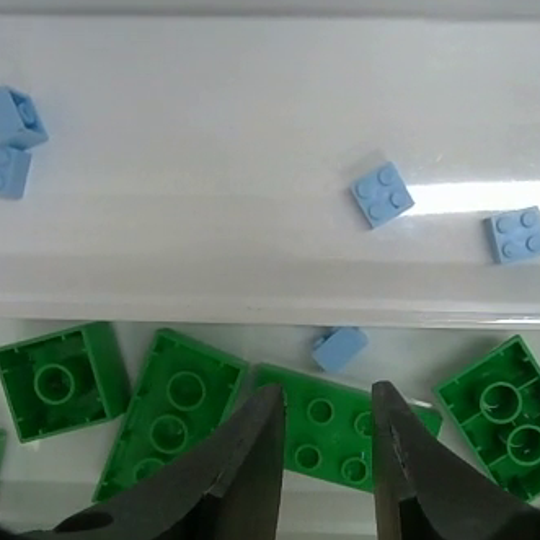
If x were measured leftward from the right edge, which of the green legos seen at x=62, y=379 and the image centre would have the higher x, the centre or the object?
the object
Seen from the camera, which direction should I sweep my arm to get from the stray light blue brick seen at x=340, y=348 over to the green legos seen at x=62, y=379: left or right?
left
